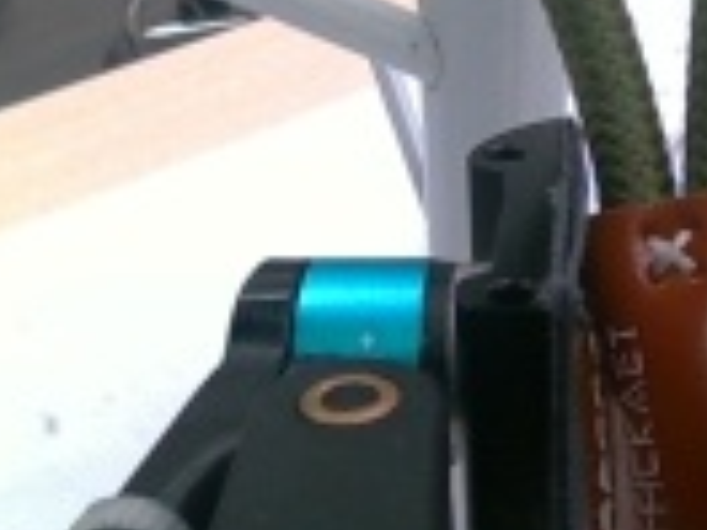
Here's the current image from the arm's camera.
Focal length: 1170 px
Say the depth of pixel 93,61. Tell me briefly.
The distance between the lens and pixel 93,61 is 143.4 centimeters.
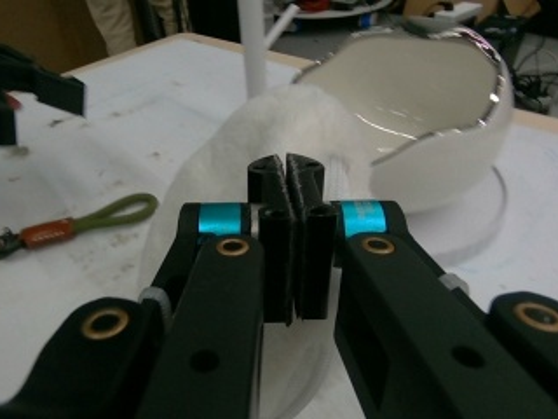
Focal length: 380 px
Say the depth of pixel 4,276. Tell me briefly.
The distance between the lens and pixel 4,276 is 25.1 centimeters.
